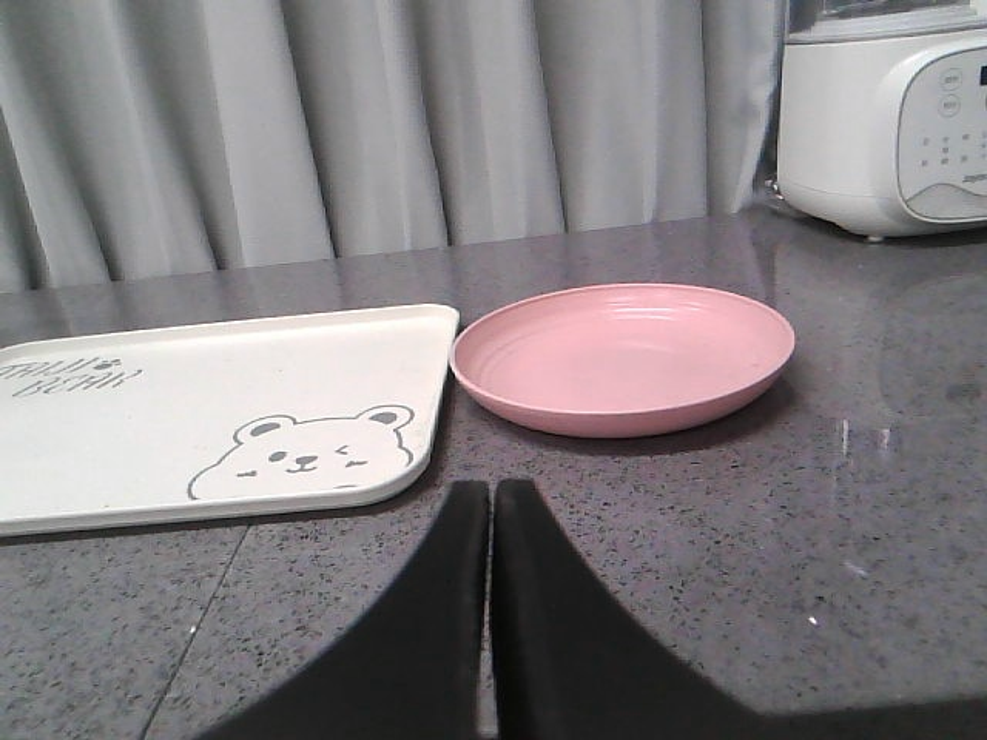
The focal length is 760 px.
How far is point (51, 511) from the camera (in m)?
0.39
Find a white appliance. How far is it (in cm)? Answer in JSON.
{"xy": [882, 124], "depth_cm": 60.0}
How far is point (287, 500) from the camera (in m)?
0.36
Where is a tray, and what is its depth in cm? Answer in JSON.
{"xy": [293, 412], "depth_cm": 46.5}
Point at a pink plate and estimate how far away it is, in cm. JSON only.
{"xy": [636, 358], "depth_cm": 47.5}
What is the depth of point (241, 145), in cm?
79.8
